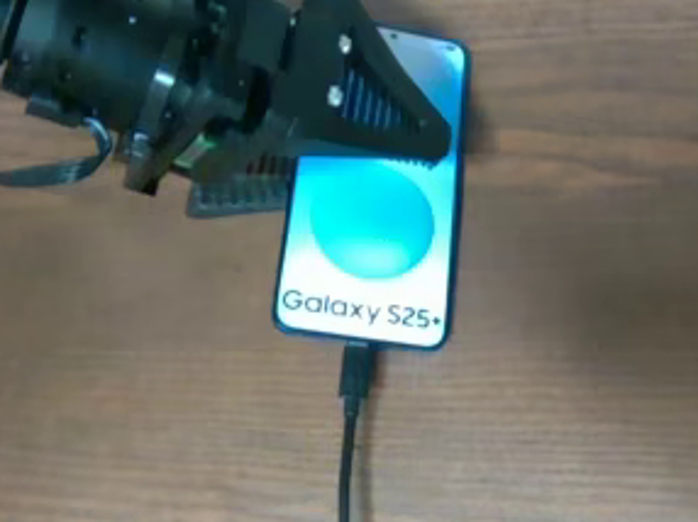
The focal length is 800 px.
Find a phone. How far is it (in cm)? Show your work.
Position in the image: (369, 252)
Edge pixels: (297, 175), (459, 194)
Span in pixels = √((459 − 297)² + (194 − 175)²) = 163 px
True span ≈ 7.5 cm
Distance from the camera = focal length × true span / span in pixels = 800 × 7.5 / 163 = 36.8 cm
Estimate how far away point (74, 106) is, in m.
0.265
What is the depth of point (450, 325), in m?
0.344
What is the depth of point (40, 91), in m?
0.259
